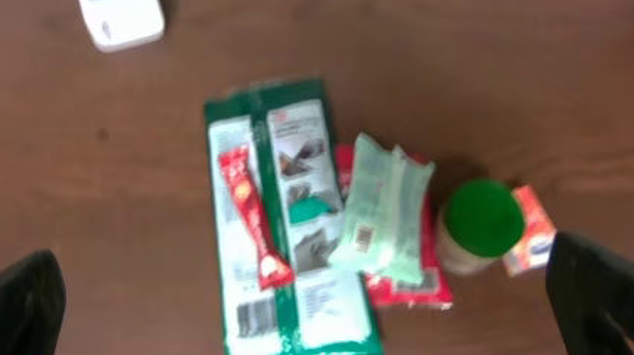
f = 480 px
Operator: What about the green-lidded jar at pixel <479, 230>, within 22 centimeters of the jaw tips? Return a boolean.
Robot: false
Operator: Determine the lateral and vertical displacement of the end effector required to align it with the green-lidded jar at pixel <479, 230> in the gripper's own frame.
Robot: right: 16.0 centimeters and down: 19.6 centimeters
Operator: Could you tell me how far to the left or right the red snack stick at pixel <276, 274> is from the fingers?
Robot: left: 1.7 centimeters
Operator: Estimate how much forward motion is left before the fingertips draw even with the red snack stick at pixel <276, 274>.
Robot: 26.5 centimeters
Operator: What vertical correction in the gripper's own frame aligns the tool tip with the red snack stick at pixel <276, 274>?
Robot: down: 25.1 centimeters
